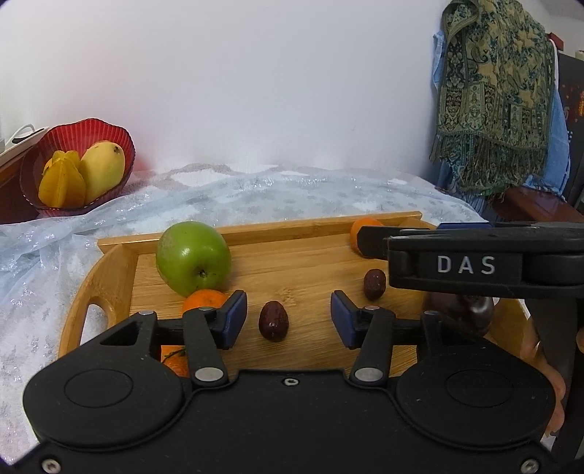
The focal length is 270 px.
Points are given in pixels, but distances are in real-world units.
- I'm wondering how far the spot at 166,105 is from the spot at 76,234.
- around 0.33 meters
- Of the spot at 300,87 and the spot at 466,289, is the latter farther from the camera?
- no
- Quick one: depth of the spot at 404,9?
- around 0.44 meters
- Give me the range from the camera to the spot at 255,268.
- around 0.24 meters
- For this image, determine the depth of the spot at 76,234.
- around 0.25 meters
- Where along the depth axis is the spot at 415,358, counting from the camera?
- around 0.17 meters
